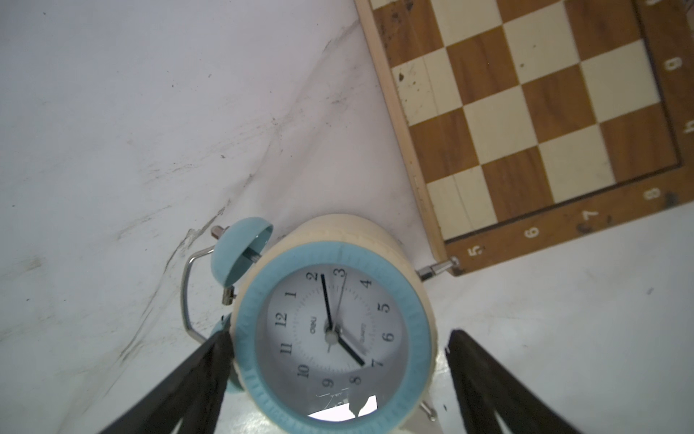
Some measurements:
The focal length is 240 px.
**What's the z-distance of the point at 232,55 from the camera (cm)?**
14.6

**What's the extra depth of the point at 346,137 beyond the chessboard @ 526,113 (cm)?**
3.2

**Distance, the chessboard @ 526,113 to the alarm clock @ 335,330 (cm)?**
12.6

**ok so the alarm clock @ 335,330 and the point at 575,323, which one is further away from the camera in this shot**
point at 575,323

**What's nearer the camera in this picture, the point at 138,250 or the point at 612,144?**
point at 612,144

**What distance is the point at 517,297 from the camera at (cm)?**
14.2

